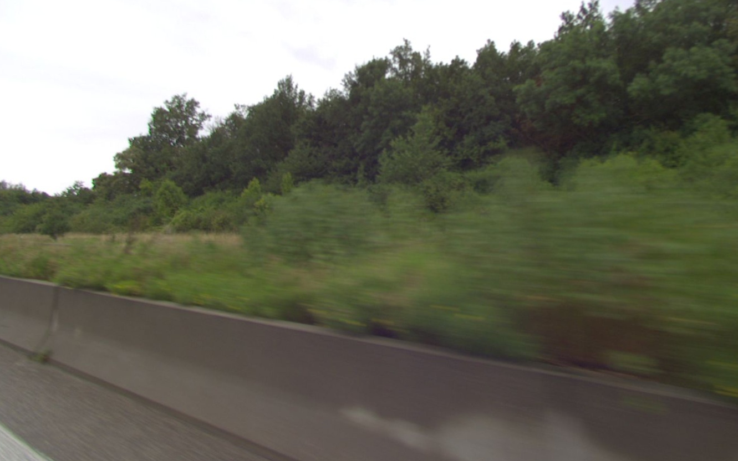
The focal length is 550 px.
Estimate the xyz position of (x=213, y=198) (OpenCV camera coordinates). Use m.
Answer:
(-18.18, -3.65, 64.32)

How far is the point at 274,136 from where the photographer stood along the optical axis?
217ft

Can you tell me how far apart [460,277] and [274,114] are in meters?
64.7

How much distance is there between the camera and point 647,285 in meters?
2.28

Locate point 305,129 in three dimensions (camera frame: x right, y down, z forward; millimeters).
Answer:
(-6892, -10634, 59731)

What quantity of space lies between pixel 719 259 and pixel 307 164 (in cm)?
5492

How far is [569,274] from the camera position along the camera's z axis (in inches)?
112

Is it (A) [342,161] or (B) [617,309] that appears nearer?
(B) [617,309]

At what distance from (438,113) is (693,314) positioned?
4692cm

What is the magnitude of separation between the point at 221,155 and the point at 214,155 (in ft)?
3.75

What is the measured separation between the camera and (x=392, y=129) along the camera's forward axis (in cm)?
5013

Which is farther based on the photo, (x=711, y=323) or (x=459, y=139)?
(x=459, y=139)

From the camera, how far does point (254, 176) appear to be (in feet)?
216

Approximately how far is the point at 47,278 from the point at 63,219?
67169 mm

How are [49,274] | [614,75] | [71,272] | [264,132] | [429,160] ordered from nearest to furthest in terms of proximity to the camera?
1. [614,75]
2. [71,272]
3. [49,274]
4. [429,160]
5. [264,132]

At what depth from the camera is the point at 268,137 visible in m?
66.2

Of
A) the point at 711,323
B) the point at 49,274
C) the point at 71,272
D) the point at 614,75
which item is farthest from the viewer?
the point at 49,274

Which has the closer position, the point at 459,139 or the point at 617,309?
the point at 617,309

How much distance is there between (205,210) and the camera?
55.5 metres

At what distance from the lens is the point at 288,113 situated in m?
67.4

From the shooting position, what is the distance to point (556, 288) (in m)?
2.84

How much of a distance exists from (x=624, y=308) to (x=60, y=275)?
7475mm

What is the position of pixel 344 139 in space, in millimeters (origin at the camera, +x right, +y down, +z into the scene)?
(-2563, -9020, 56340)
